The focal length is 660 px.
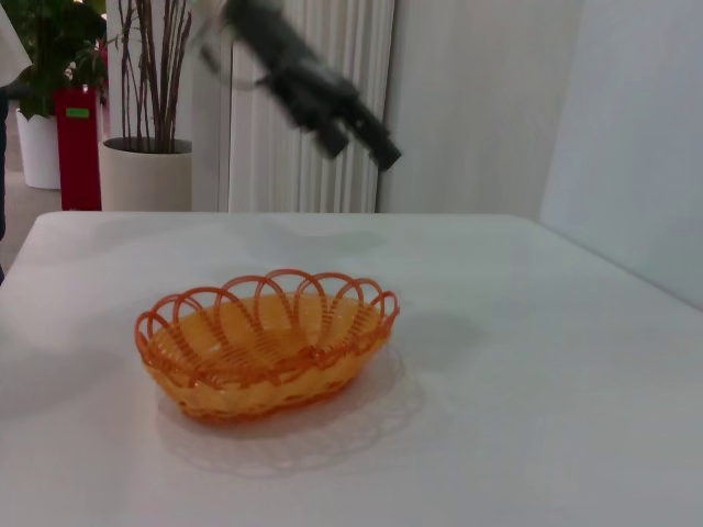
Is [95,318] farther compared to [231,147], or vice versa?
[231,147]

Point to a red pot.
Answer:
[80,154]

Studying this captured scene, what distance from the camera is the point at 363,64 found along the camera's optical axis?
5.200 feet

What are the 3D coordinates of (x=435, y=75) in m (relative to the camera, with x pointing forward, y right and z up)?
(1.343, 0.155, 0.382)

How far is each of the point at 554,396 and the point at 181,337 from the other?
239mm

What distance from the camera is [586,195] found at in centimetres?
77.7

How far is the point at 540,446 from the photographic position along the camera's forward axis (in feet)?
1.235

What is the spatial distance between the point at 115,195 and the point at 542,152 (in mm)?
1575

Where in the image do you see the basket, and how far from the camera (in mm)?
(265,281), 463 mm

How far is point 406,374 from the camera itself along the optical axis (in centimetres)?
44.3

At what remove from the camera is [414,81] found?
1455 mm

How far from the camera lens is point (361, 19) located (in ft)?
5.067

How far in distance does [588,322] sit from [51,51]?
266.5cm

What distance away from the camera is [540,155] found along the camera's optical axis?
936 millimetres

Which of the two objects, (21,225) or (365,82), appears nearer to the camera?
(365,82)

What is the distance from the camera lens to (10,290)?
52.2 centimetres

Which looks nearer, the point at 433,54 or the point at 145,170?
the point at 433,54

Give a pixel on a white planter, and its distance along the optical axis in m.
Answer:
(144, 177), 2.063 m

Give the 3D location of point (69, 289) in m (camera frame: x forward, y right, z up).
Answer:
(0.531, -0.229, -0.019)

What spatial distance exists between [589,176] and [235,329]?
50.3 cm
